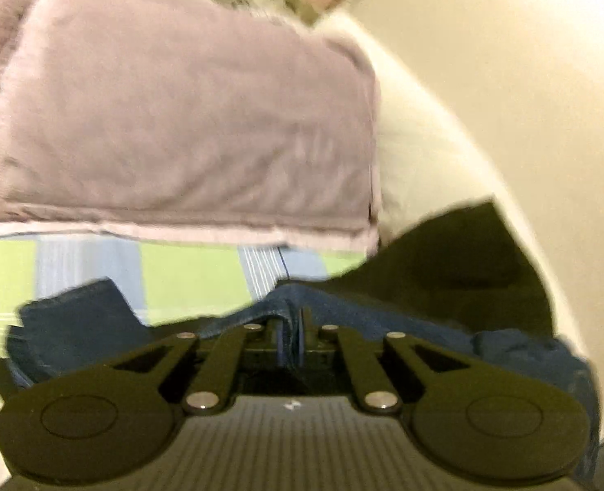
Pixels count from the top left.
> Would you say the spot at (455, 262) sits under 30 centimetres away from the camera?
no
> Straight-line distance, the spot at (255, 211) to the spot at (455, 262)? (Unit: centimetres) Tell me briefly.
The real-world distance between the spot at (255, 211) and the spot at (455, 262) is approximately 33.6 centimetres.
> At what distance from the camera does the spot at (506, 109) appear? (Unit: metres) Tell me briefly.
Along the camera's viewing axis, the spot at (506, 109) is 0.598 metres out.
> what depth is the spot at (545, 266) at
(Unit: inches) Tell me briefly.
The camera is separated from the spot at (545, 266) by 19.1 inches.
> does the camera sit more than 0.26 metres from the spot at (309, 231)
yes
